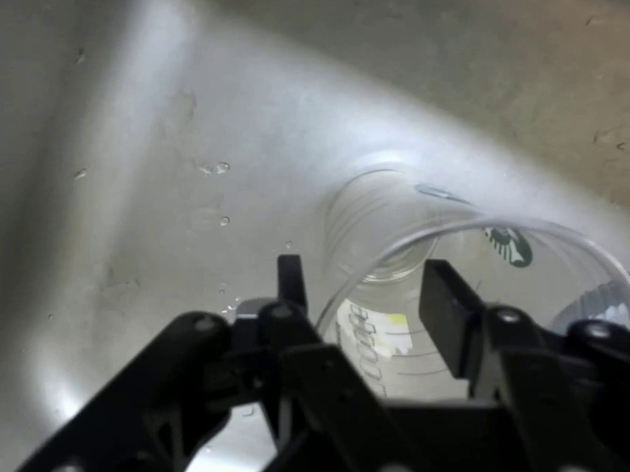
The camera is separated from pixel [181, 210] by 26.5 cm.
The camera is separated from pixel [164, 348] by 10.7 cm.
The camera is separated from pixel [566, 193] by 27.9 cm.
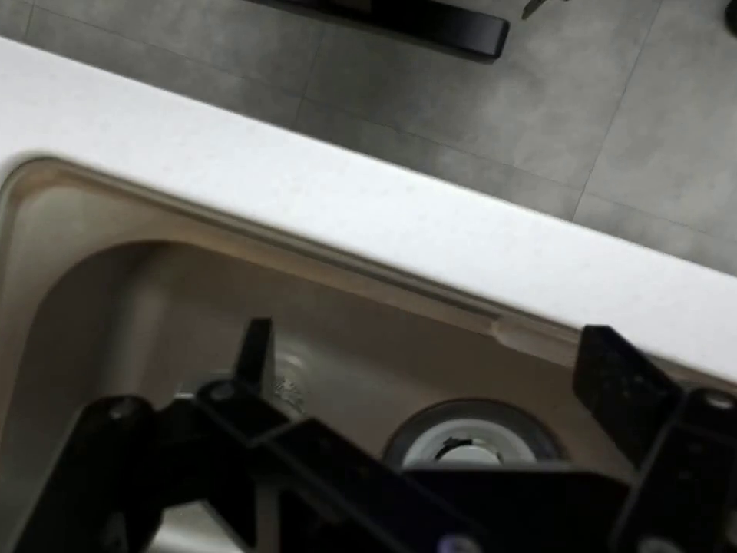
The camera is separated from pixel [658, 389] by 13.1 cm.
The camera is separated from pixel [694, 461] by 9.4 cm.
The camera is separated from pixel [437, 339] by 53.8 cm.
